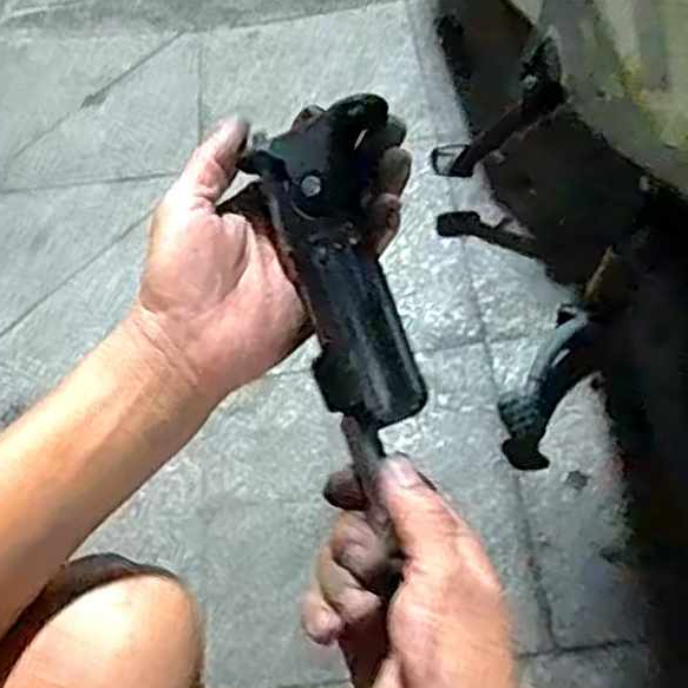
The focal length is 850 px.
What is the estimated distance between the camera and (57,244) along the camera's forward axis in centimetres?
100.2

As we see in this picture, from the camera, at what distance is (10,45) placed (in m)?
1.170

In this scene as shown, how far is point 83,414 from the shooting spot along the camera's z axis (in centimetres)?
38.3

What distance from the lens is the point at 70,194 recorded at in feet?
3.399

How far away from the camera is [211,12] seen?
1182 mm

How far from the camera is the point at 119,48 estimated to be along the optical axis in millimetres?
1152

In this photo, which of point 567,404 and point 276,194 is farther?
point 567,404

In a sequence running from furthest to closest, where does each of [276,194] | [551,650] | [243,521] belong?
1. [243,521]
2. [551,650]
3. [276,194]

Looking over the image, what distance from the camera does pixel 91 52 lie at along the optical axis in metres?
1.151

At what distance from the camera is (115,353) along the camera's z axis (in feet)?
1.289

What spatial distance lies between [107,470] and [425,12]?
920mm

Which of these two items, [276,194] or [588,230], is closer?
[276,194]

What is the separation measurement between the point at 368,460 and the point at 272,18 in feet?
3.082

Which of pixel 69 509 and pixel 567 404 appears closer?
pixel 69 509

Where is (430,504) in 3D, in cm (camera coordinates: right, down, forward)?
(3.7, 6.8, 37.3)

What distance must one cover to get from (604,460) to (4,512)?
586mm

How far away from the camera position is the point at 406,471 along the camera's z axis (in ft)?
1.250

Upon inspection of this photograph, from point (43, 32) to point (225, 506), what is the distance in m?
0.770

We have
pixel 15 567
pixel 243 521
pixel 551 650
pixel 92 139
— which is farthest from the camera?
pixel 92 139

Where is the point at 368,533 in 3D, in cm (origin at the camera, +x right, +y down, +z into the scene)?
(1.1, 8.1, 37.9)

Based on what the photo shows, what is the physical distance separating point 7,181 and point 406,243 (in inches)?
20.01

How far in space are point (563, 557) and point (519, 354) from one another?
202mm

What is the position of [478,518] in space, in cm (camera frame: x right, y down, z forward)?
(12.3, 15.8, 79.9)
